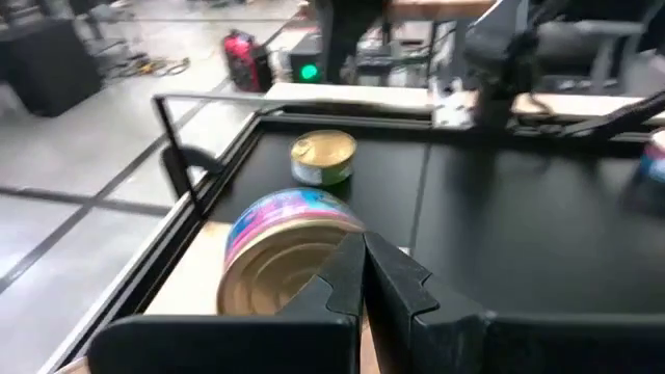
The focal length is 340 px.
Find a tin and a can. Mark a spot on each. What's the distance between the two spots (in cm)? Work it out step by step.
Tin: at (649, 162), depth: about 42.1 cm
Can: at (324, 149), depth: about 44.9 cm
Offset across the image: about 41.2 cm
Depth offset = 44.9 - 42.1 = 2.8 cm
Total distance = sqrt(offset across the image^2 + depth offset^2) = sqrt(41.2^2 + 2.8^2) = 41.3 cm
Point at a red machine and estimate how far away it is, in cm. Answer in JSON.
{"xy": [250, 72], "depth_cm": 255.9}
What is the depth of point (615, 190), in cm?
40.1
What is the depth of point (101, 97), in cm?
283.1
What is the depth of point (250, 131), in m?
0.53
